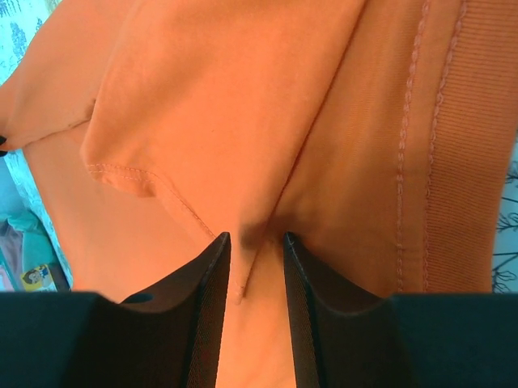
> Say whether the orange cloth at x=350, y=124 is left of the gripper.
Nope
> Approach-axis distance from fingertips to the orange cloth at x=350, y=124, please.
Approx. 8 mm
